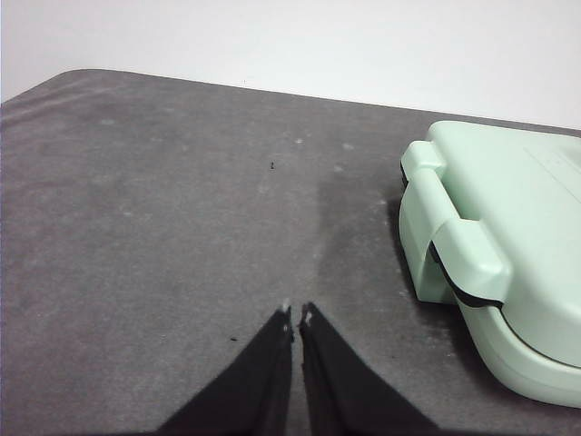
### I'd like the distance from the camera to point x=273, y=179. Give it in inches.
around 17.1 inches

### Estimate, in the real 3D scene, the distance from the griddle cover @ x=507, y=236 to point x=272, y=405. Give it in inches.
around 7.7 inches

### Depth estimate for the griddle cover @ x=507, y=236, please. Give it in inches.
around 9.2 inches

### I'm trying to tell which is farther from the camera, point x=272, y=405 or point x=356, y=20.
point x=356, y=20

